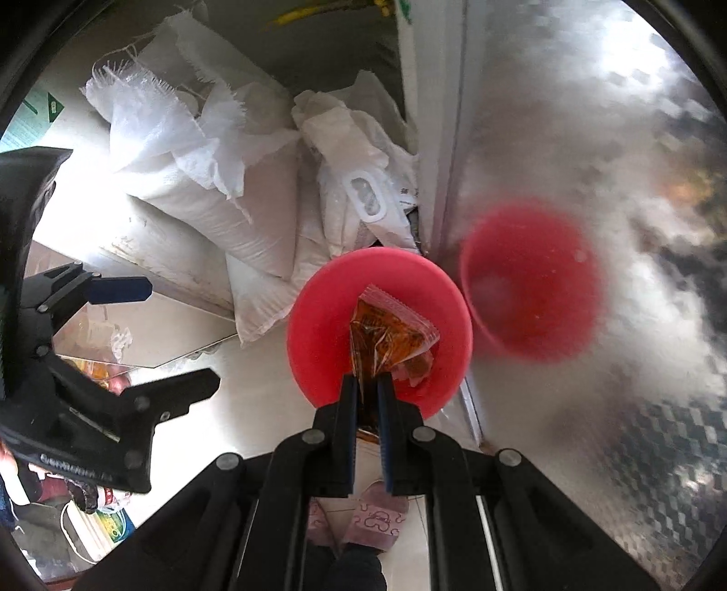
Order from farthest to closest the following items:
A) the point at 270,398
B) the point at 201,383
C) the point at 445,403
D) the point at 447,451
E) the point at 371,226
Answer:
the point at 270,398 > the point at 371,226 > the point at 445,403 > the point at 201,383 > the point at 447,451

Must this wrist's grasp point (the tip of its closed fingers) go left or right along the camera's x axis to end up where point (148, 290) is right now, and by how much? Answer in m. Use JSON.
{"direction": "left", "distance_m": 0.165}

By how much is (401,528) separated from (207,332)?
1.985ft

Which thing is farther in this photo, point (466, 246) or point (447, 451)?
point (466, 246)

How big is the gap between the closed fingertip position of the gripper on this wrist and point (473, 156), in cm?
14.9

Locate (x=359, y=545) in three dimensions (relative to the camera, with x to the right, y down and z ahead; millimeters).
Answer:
(-14, 493, 427)

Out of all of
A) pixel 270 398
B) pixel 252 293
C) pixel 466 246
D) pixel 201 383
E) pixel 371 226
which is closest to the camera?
pixel 201 383

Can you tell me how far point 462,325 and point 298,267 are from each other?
11.42 inches

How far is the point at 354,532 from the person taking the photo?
1.474 feet

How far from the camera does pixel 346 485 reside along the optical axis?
6.4 centimetres

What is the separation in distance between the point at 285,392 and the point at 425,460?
1.826ft

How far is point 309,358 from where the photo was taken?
362mm

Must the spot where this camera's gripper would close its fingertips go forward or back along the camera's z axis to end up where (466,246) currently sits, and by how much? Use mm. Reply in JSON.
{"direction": "forward", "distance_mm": 105}

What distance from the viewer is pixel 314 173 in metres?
0.394

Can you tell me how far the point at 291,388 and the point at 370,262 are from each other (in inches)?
14.41

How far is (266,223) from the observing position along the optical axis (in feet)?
1.135

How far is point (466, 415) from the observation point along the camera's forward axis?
43.7cm

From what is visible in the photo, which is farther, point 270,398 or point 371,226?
point 270,398

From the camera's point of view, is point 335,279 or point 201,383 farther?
point 335,279

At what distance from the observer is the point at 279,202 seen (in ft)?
1.102

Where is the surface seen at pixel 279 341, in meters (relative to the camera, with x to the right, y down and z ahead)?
(-0.193, 0.069, 0.595)

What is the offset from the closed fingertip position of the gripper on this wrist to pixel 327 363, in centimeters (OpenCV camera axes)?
(-5.7, 4.1, 26.9)

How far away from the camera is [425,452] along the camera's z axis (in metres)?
0.071

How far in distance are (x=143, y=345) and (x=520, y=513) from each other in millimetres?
632

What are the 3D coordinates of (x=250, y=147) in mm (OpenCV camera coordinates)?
(-114, -160, 223)

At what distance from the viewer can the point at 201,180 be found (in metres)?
0.215

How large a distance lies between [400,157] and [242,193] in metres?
0.163
